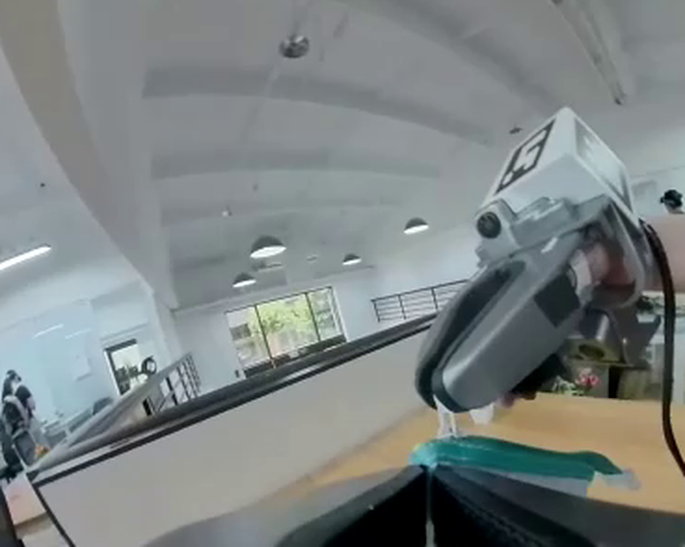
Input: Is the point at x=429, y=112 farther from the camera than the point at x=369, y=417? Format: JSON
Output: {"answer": true}
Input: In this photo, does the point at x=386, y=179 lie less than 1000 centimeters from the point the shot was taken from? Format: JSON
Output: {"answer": true}
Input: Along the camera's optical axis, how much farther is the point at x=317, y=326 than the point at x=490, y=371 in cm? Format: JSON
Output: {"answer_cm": 630}
